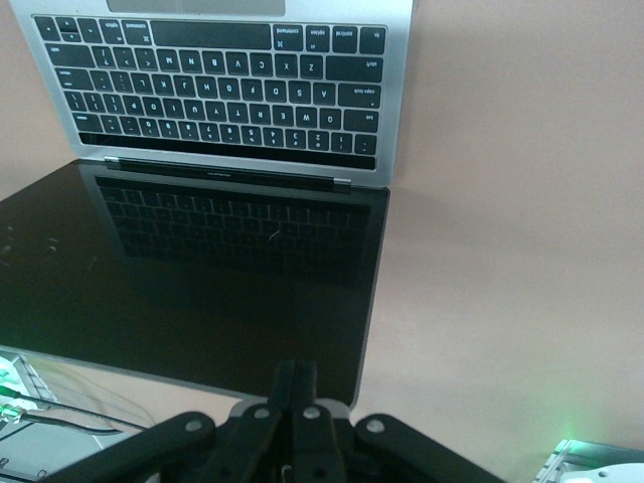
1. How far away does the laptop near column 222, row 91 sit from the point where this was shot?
About 30.2 centimeters
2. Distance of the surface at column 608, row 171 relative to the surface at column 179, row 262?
About 31.2 centimeters
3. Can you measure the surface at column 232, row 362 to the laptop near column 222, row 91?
About 21.5 centimeters
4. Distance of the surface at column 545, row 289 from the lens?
About 35.7 centimeters
